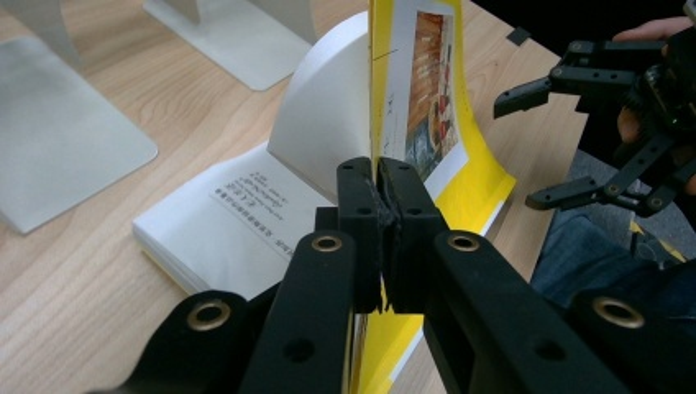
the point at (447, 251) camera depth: 7.4cm
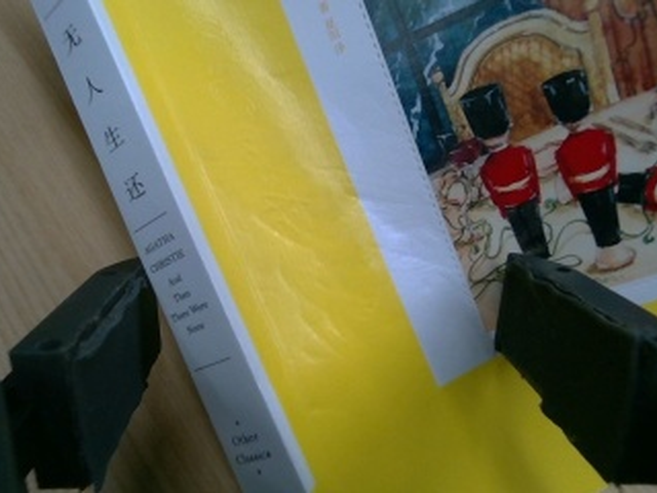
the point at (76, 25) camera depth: 10.0cm
